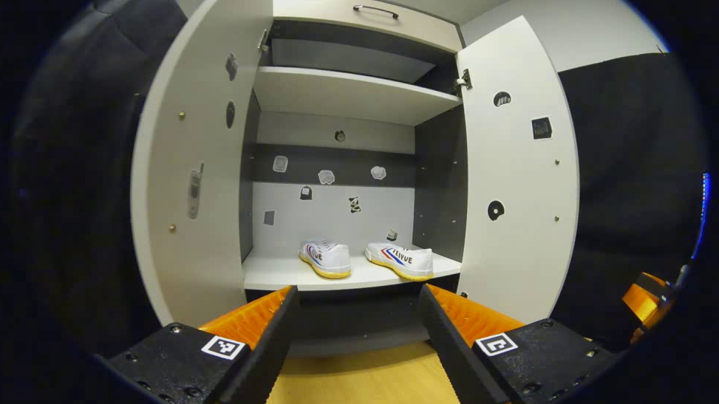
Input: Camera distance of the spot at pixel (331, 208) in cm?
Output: roughly 65.5 cm
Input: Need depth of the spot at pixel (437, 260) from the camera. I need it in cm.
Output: roughly 53.7 cm
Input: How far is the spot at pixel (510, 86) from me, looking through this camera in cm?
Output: roughly 32.1 cm
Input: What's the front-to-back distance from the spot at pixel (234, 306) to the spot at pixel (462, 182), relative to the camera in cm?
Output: roughly 22.4 cm
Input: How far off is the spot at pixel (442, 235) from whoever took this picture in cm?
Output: roughly 57.5 cm
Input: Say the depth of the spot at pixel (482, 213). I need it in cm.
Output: roughly 42.4 cm
